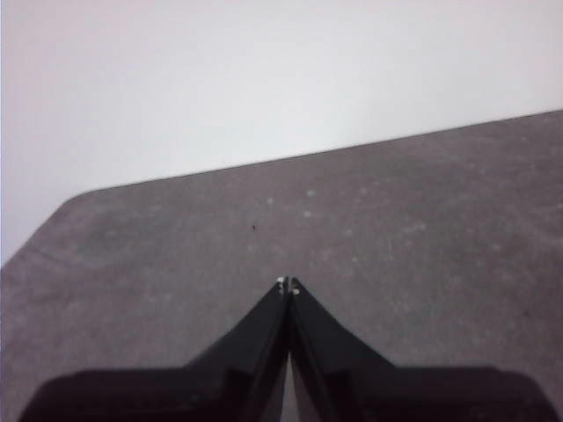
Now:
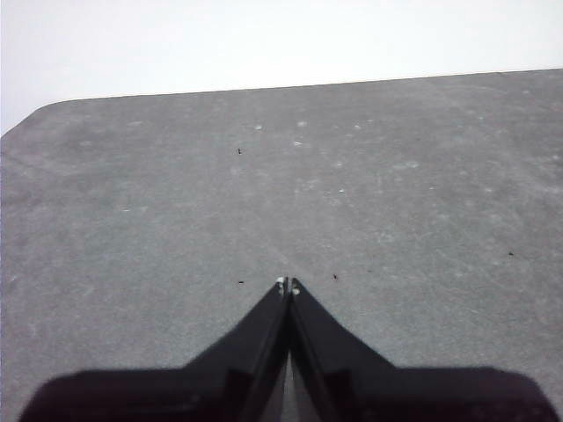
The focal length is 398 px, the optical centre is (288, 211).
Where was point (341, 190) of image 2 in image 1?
[354, 259]
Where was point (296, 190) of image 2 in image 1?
[310, 263]
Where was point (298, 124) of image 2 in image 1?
[307, 193]
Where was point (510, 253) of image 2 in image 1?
[525, 314]
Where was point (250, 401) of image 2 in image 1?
on the gripper
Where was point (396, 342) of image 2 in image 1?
hidden
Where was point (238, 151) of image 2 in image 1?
[253, 227]
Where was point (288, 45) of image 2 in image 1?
[292, 119]
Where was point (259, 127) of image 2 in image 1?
[270, 200]
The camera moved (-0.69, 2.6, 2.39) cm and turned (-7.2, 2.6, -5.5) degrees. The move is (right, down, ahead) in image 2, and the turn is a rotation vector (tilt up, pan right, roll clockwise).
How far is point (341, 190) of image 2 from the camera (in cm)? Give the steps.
In image 1: (354, 259)
Lens distortion: small
With the camera's turn undone = (354, 259) rotated by (7.2, -2.6, 5.5) degrees = (333, 214)
Disparity in y = 214 − 190 = 24 px
Pixels from centre = 214 − 211 = 3 px
Depth = (focal length × move down − pixels from centre × move ahead) / disparity = (398 × 2.6 − 3 × 2.39) / 24 = (1034.8 − 7.17) / 24 = 1027.63 / 24 = 42.8 cm
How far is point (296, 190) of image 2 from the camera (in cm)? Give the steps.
In image 1: (310, 263)
Lens distortion: small
With the camera's turn undone = (310, 263) rotated by (7.2, -2.6, 5.5) degrees = (289, 214)
Disparity in y = 214 − 190 = 24 px
Pixels from centre = 214 − 211 = 3 px
Depth = (focal length × move down − pixels from centre × move ahead) / disparity = (398 × 2.6 − 3 × 2.39) / 24 = (1034.8 − 7.17) / 24 = 1027.63 / 24 = 42.8 cm
